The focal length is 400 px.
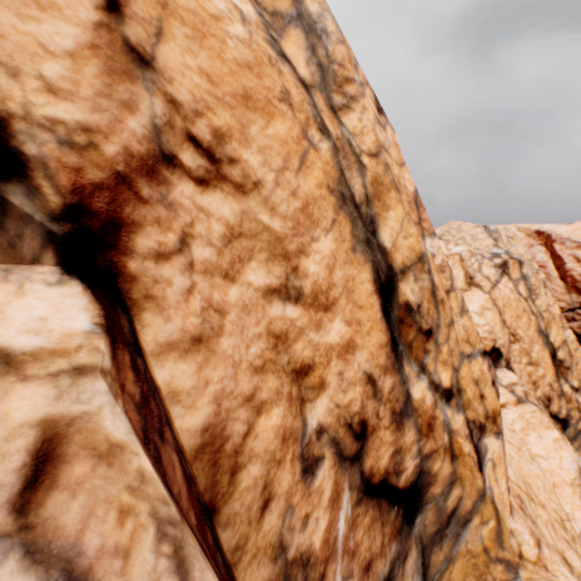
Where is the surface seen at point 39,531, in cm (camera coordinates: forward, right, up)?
(200, -123, -119)

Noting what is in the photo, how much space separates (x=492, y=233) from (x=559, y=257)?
16.7 m

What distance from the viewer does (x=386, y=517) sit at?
7.02 m

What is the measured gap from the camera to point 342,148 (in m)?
7.58

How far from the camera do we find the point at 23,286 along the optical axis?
10.7 ft

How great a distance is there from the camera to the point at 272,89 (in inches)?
254

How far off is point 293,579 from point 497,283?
89.1ft

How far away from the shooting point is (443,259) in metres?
10.5

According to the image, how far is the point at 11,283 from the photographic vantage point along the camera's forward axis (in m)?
3.27

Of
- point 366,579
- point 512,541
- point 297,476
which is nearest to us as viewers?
point 297,476

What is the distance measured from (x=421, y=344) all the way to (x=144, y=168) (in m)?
6.52

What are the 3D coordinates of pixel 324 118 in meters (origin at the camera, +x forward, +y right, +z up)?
(7.53, 0.66, 3.15)

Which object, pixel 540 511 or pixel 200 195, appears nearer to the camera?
pixel 200 195

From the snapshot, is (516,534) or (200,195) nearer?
(200,195)

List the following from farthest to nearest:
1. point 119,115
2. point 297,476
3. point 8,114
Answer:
point 297,476, point 119,115, point 8,114

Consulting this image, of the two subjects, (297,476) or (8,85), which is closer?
(8,85)

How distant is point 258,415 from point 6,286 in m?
2.94

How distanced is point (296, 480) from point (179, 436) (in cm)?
207

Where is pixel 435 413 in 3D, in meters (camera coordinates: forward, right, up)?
(8.47, 3.20, -2.72)

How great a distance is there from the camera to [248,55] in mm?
6299

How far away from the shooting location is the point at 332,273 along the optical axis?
6739 mm

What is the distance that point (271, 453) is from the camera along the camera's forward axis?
502cm

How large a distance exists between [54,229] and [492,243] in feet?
108
